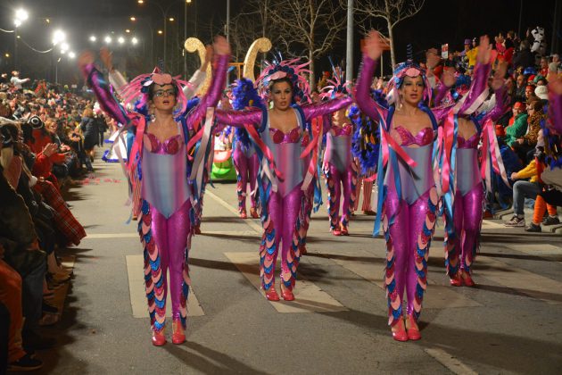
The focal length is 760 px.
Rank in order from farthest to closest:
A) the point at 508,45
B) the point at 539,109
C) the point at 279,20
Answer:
the point at 279,20 > the point at 508,45 > the point at 539,109

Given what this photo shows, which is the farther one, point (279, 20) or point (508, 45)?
point (279, 20)

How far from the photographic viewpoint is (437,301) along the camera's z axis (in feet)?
21.9

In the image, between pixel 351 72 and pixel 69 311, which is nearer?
pixel 69 311

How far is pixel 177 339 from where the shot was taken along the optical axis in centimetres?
537

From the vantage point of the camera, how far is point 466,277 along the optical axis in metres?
7.23

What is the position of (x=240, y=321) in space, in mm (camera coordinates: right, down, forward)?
(-316, 1045, 5938)

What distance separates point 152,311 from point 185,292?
27 cm

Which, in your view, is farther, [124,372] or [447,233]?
[447,233]

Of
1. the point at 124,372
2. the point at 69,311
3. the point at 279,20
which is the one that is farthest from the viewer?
the point at 279,20

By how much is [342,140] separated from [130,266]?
3.49 meters

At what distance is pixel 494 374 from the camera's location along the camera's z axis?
4770 mm

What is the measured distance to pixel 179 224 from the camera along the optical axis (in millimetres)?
5391

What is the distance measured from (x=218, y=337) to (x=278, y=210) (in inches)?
58.1

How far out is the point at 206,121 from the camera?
5.61 m

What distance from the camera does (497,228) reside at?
36.5 feet

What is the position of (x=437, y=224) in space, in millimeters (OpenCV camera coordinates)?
(2334, 552, 11375)

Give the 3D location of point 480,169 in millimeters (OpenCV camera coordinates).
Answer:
(1919, -176, 7344)

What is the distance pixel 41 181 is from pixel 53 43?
3759 centimetres

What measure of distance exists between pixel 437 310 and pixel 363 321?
2.49 ft

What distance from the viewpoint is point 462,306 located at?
6.49m

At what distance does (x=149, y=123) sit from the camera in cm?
550

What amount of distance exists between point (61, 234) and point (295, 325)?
342 cm
